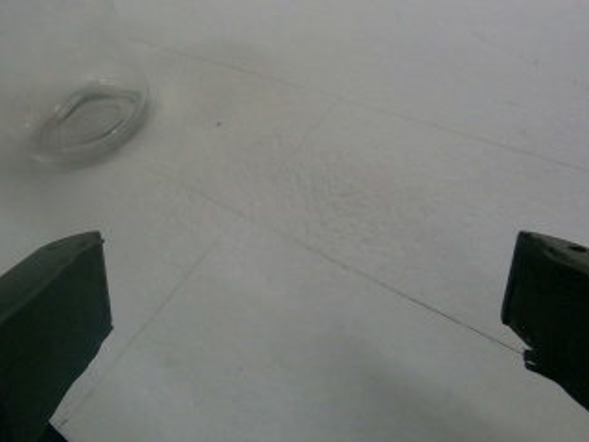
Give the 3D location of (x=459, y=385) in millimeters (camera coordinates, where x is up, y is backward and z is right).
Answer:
(-55, -138, 55)

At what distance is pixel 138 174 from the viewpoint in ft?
0.688

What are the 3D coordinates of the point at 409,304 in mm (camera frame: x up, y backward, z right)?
(-32, -155, 43)

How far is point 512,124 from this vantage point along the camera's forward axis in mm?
204

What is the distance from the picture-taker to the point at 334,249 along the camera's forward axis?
0.564 feet

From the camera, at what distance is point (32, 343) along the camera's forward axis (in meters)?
0.061

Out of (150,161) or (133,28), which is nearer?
(150,161)

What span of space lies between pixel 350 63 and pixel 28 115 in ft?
0.631

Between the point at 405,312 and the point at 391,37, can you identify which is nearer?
the point at 405,312

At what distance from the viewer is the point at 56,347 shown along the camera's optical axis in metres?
0.068

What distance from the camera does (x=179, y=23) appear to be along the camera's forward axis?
0.300m

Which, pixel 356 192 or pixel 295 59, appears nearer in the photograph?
pixel 356 192

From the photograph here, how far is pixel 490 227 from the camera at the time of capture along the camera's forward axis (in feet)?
0.564

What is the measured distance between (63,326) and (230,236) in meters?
0.112

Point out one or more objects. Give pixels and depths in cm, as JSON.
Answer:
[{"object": "jar", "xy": [54, 83], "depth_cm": 22.7}]

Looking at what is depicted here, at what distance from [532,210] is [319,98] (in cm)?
12.2

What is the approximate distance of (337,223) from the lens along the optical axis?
17.9cm

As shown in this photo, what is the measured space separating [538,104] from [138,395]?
229mm
